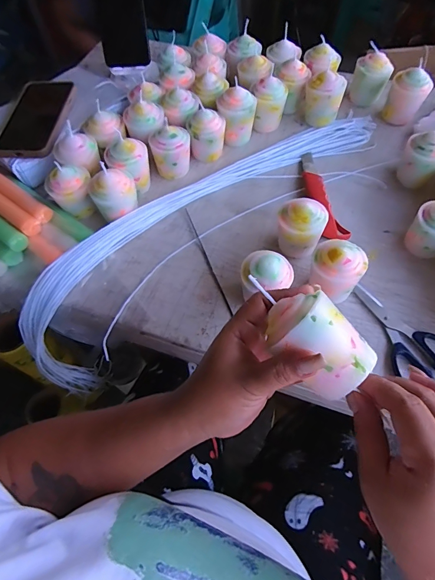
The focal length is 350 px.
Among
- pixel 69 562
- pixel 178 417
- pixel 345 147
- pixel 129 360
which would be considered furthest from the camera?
pixel 129 360

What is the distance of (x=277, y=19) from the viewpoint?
1.610 m

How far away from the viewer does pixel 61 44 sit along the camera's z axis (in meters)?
1.274

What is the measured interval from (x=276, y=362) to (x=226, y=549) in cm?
12.8

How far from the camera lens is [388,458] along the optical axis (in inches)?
8.63

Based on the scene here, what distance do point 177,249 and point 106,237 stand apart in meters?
0.091

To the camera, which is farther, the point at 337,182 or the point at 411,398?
the point at 337,182

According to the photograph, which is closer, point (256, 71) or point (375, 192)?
point (375, 192)

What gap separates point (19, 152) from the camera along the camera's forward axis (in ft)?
1.574

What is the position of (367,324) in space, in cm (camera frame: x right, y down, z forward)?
(17.2, 4.0, 40.3)

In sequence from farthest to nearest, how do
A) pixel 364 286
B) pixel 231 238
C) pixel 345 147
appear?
pixel 345 147 > pixel 231 238 > pixel 364 286

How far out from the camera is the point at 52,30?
1.214 meters

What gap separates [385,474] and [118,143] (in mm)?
461

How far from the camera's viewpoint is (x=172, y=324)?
1.361 feet

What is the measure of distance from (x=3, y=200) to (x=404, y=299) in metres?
0.518

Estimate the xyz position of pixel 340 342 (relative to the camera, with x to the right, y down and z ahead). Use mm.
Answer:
(80, 34, 230)

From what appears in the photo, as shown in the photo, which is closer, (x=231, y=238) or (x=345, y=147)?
(x=231, y=238)

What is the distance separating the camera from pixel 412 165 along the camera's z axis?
0.480m

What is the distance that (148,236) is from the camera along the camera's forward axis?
468mm

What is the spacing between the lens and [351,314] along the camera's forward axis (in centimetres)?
41.0

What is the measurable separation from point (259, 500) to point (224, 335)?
31.3 cm

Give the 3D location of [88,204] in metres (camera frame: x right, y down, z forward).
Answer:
(-0.175, -0.115, 0.475)

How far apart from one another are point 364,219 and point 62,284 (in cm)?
40.4
